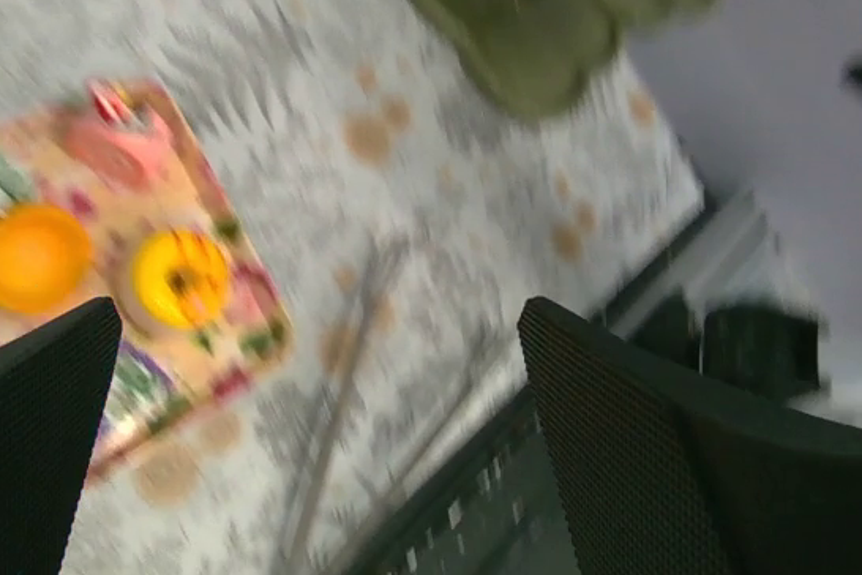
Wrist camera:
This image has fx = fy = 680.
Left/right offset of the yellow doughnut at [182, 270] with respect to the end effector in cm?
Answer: 9.0 to the left
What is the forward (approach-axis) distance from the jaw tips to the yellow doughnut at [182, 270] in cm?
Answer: 16.4
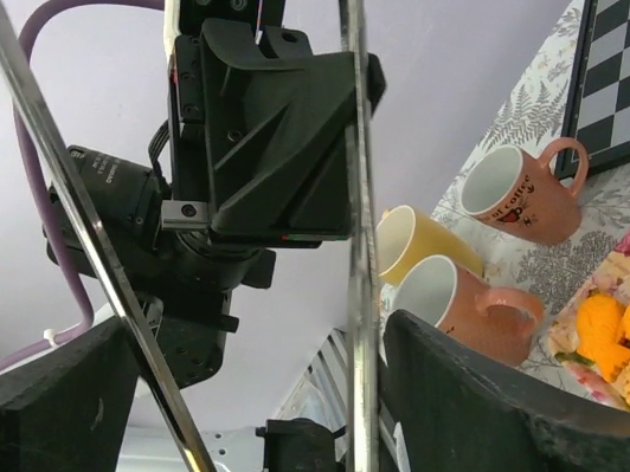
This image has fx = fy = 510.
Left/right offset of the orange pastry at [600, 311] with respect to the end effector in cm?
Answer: 24.3 to the right
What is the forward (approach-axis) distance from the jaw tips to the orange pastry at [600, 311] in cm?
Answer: 12.4
